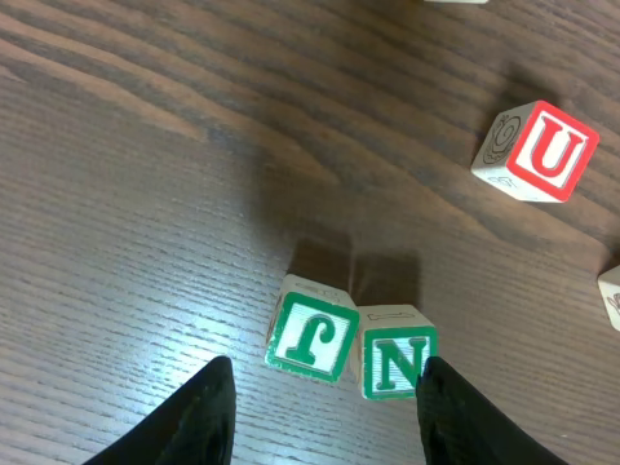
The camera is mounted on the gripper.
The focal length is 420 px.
Question: Estimate the left/right move needed to align the gripper with the cube at pixel (313, 328).
Answer: 0.3 centimetres left.

Question: The gripper must shift which way to line up with the block at pixel (531, 162), left or right?
(A) right (B) left
Answer: (A)

Question: By how much should the gripper move forward to bring its tips level with the cube at pixel (313, 328)?
(A) 12.0 centimetres (B) 5.5 centimetres
Answer: (B)

